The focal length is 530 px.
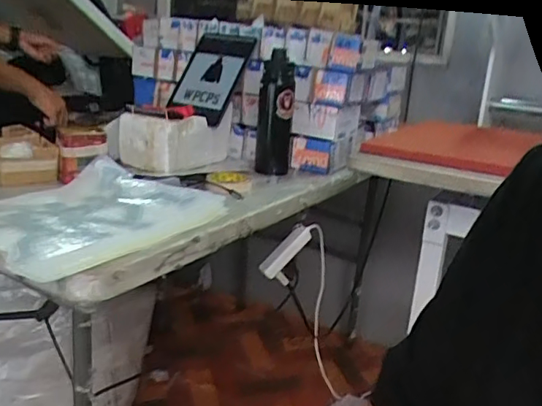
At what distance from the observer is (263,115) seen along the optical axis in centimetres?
118.7

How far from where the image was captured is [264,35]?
1248mm

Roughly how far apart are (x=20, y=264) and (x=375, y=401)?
1.520 feet

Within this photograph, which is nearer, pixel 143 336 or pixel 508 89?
pixel 143 336

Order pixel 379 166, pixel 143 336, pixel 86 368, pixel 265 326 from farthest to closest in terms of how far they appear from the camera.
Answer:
pixel 265 326
pixel 143 336
pixel 379 166
pixel 86 368

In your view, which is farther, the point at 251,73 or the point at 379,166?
the point at 251,73

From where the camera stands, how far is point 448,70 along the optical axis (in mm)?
1716

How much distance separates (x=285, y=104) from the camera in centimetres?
116.3

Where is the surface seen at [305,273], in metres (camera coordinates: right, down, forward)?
(0.105, 0.213, 1.615)

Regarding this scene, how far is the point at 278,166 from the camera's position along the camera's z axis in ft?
3.99

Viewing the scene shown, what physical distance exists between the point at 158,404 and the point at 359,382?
2.081ft

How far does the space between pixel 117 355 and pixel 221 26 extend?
0.85 m

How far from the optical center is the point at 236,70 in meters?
1.25

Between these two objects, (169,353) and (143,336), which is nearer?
(143,336)

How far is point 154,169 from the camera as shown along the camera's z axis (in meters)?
1.10

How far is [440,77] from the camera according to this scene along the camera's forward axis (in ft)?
5.63

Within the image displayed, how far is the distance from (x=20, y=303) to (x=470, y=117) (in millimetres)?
1416

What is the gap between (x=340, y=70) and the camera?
1.22 meters

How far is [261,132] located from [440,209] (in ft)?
1.38

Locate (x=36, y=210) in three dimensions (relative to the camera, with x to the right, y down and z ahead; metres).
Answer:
(-0.373, 0.012, 0.849)

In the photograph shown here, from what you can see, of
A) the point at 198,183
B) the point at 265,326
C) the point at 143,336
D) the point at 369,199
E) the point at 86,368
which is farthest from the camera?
the point at 265,326

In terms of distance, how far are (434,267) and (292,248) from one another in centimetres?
28.3

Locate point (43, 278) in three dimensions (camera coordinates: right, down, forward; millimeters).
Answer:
(-268, 89, 628)
